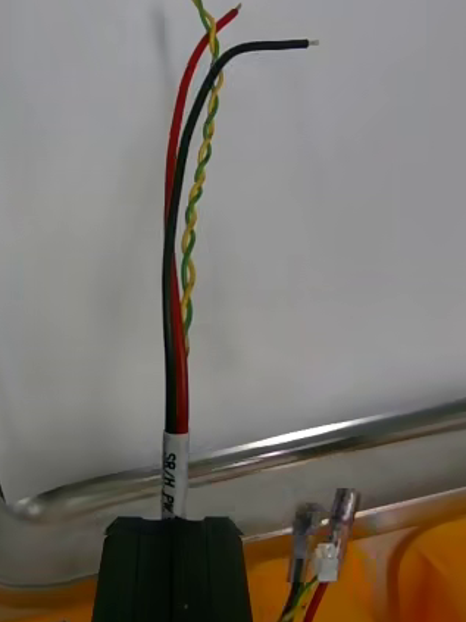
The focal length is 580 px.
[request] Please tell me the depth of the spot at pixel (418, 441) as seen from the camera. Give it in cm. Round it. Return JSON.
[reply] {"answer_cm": 22}
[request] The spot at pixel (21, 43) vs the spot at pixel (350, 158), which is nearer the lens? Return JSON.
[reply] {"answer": "spot at pixel (21, 43)"}
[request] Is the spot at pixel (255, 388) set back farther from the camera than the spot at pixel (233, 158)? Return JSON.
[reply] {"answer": true}
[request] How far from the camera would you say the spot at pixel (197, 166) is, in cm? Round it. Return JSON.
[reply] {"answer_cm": 17}
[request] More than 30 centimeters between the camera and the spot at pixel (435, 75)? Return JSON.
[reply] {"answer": false}
